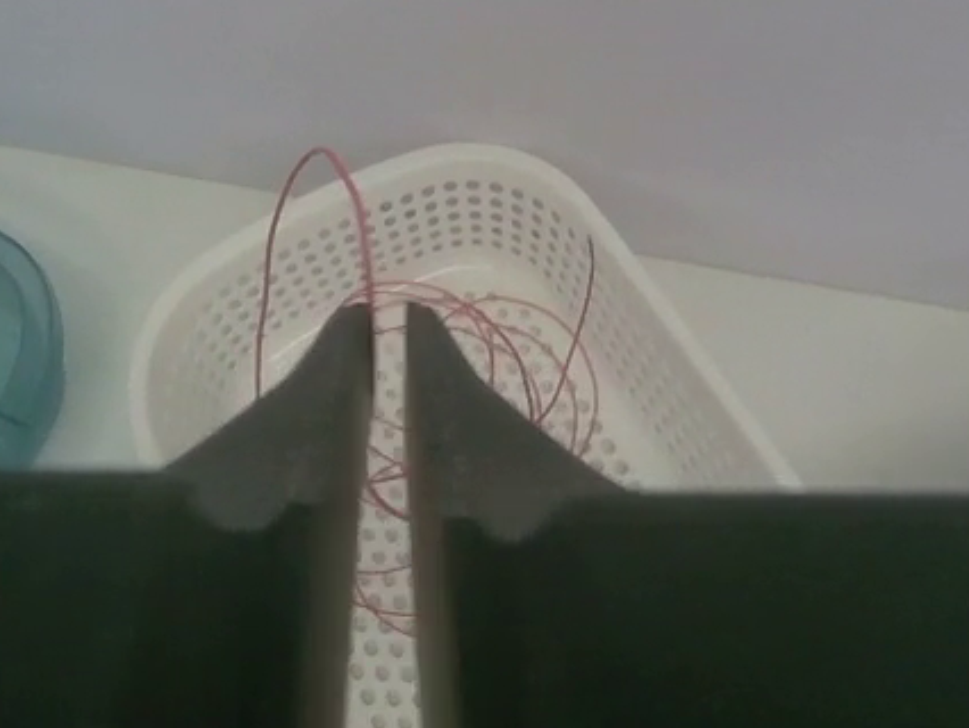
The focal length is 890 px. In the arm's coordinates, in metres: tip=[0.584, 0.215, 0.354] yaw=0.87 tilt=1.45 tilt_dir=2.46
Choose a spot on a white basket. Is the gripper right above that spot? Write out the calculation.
White basket: pixel (467, 219)
Going straight down, the gripper lands at: (476, 633)
Error right in the image ≈ 0.007 m
Error up in the image ≈ 0.201 m
Image right, in the arm's axes = (cos(yaw), sin(yaw)) = (cos(0.87), sin(0.87)) = (0.645, 0.764)
Image up, in the arm's axes = (-sin(yaw), cos(yaw)) = (-0.764, 0.645)
Move = error right · image right + error up · image up = 0.007 · (0.645, 0.764) + 0.201 · (-0.764, 0.645) = (-0.149, 0.135) m
Target = tip + move = (0.584, 0.215) + (-0.149, 0.135) = (0.435, 0.350) m
Length of the move = √((-0.149)² + 0.135²) = 0.201 m
Lined up (within 0.02 m)? 0.201 ≥ 0.02, so no
